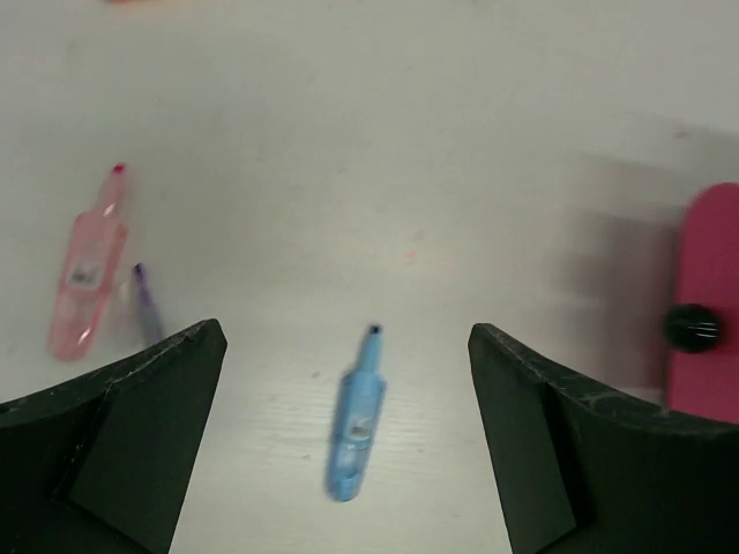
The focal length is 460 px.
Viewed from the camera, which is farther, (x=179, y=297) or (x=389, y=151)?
(x=389, y=151)

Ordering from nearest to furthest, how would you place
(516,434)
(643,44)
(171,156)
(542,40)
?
(516,434)
(171,156)
(542,40)
(643,44)

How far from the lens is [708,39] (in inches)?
15.09

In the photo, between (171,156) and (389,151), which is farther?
(389,151)

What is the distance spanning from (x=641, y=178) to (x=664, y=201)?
0.029 metres

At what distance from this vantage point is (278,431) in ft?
0.969

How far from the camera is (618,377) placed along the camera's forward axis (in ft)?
1.184

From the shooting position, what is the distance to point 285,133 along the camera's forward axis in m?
0.296

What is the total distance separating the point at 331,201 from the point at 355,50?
0.345 feet

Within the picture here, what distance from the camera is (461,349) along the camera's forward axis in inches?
12.88

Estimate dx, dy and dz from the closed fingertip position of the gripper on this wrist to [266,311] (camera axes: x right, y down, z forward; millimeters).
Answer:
(-56, 2, 144)

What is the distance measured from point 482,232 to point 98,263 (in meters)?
0.251

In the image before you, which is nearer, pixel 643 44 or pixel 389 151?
pixel 389 151

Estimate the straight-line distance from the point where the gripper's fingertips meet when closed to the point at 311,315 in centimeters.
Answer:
15.3

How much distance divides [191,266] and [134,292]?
36 mm

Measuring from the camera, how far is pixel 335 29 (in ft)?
0.995

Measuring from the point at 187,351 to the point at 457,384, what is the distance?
0.243 metres

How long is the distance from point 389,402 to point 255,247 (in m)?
0.139

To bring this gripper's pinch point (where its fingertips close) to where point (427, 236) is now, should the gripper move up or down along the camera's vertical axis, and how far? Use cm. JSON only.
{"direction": "up", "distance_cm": 4.9}

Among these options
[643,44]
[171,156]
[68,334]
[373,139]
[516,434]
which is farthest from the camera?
[643,44]

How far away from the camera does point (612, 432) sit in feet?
0.210

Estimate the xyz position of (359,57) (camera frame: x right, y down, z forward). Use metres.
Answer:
(-0.001, -0.153, 0.308)

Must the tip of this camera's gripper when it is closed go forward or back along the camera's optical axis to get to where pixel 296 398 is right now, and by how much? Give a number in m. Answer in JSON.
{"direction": "forward", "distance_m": 0.149}

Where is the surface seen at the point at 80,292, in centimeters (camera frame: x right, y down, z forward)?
(-16.0, 0.6, 25.7)

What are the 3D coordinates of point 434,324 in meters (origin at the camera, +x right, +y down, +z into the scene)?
(0.052, 0.031, 0.322)

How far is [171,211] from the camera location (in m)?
0.279

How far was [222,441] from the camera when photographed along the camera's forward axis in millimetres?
287
